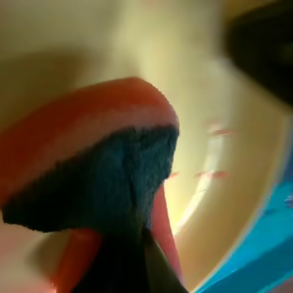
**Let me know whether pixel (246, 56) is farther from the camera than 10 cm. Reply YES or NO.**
NO.

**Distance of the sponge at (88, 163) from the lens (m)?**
~0.068 m.

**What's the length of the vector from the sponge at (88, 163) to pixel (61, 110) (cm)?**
~1.8 cm.

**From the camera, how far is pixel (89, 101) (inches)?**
~2.9 in.

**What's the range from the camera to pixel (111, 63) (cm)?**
~7.9 cm.

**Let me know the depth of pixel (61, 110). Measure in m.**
~0.074 m.

